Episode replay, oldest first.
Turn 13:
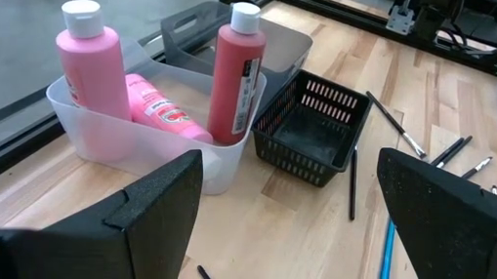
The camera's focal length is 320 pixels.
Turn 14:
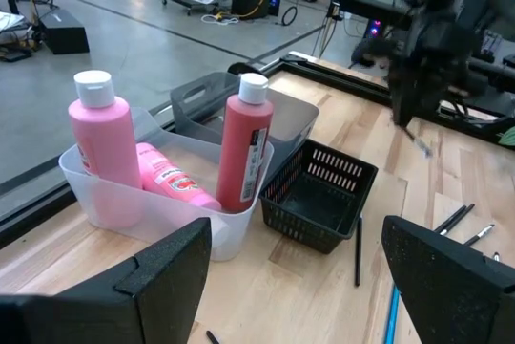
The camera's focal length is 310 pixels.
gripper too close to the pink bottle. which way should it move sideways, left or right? right
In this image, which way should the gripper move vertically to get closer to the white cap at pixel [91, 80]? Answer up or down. up
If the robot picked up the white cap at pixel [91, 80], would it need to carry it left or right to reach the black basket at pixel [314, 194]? right
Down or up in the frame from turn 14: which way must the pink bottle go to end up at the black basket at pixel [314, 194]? down
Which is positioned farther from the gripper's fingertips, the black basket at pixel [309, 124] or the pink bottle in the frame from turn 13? black basket
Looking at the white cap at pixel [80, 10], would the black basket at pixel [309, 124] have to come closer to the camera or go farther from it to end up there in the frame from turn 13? closer
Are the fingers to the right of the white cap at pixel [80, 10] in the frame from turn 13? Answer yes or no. Yes
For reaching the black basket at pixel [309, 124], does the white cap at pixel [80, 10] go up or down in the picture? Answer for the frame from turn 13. down
